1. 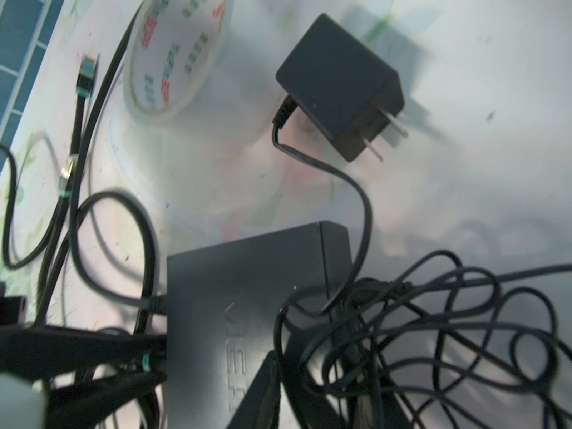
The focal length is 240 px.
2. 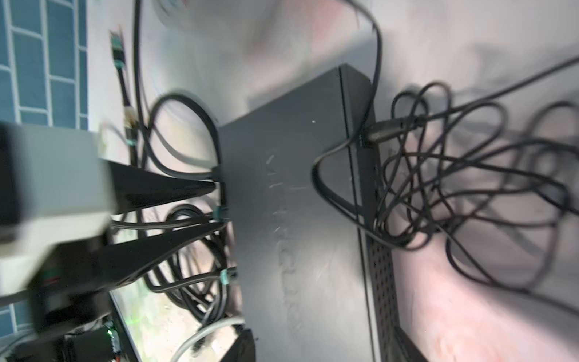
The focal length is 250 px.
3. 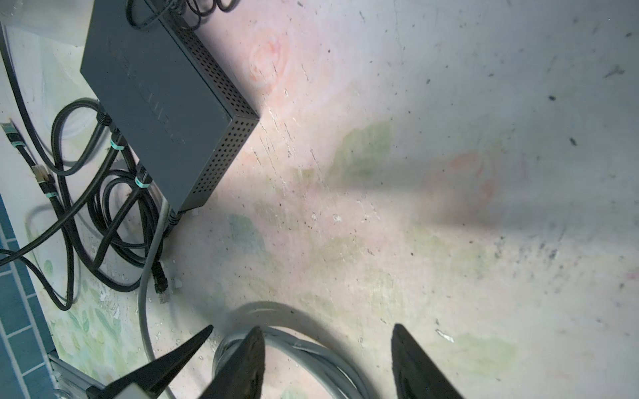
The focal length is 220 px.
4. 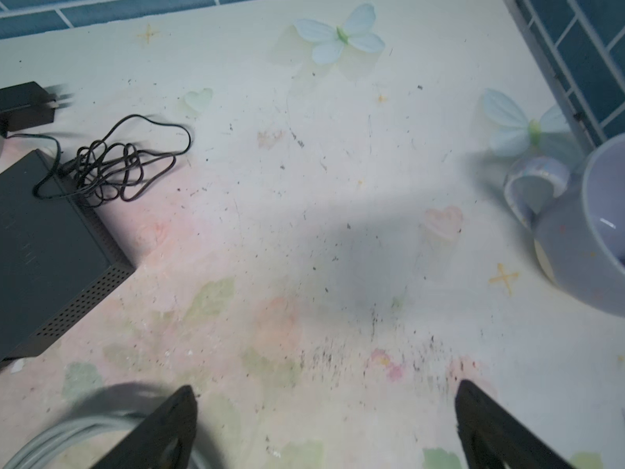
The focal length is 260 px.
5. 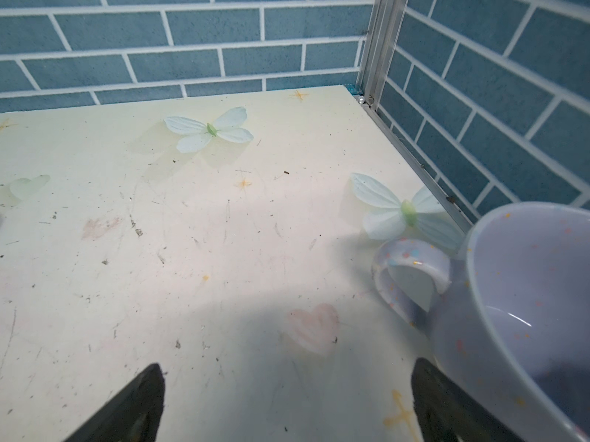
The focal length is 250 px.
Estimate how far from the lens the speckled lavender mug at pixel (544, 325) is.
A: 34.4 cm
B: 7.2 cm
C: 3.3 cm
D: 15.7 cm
D
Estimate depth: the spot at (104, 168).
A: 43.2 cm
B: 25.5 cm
B
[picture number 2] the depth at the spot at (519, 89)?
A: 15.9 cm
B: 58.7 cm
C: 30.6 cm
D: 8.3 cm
D
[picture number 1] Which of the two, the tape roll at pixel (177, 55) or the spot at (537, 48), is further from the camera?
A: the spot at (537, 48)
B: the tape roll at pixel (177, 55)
B
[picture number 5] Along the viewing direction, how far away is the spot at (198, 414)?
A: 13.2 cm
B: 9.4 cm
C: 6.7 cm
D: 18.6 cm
A
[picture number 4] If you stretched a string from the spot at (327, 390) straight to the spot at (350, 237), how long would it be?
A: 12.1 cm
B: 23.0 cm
A
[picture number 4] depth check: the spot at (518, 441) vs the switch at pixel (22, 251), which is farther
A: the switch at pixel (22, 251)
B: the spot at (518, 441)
A
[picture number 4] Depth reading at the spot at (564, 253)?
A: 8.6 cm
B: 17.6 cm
B
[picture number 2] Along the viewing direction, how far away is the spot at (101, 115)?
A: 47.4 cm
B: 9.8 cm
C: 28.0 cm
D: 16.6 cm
A
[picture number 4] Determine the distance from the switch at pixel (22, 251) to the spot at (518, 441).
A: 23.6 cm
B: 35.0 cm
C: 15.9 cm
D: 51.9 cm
B
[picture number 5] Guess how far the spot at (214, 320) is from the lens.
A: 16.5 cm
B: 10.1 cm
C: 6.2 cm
A
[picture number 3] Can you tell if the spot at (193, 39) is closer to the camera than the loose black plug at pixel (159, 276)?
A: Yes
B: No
A
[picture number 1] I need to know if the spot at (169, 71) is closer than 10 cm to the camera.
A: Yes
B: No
B
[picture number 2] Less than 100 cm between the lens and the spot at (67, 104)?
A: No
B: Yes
B
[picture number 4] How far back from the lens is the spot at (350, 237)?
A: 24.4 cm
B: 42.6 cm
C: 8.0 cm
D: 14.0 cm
A
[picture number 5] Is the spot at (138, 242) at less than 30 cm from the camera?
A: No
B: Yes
B
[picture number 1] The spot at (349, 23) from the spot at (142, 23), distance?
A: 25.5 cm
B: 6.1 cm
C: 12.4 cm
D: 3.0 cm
C
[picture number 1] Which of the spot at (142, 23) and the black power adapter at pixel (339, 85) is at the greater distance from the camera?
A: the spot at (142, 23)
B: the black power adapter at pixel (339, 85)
A
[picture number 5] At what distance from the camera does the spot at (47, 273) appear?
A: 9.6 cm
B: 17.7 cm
B
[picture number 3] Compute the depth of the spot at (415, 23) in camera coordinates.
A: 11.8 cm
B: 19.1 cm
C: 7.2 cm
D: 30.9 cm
A
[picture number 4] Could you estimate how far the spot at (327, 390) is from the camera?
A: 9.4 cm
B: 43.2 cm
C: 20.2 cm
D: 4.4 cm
C
